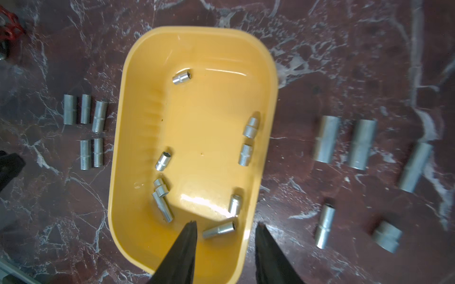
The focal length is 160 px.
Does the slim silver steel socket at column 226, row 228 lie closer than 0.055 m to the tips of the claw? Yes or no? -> No.
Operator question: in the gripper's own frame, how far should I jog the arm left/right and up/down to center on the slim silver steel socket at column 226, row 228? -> Right by 0.002 m and down by 0.101 m.
